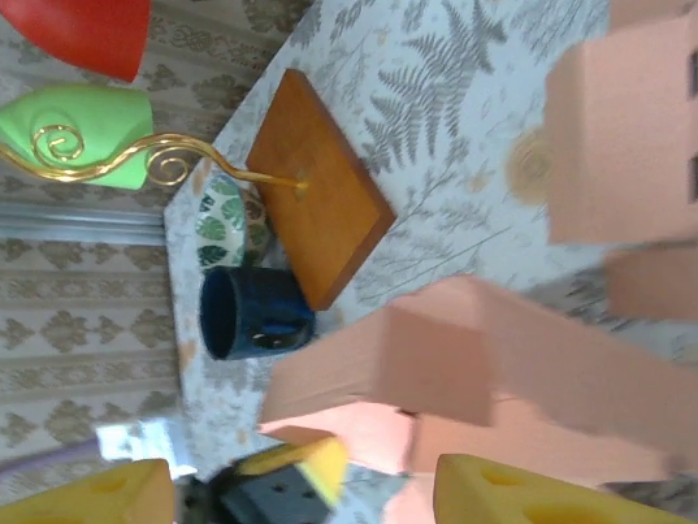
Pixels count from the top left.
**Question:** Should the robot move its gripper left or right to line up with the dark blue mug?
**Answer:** Left.

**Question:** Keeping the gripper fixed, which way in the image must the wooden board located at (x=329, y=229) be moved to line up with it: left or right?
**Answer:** Left.

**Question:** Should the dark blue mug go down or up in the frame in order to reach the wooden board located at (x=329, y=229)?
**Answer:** Up.

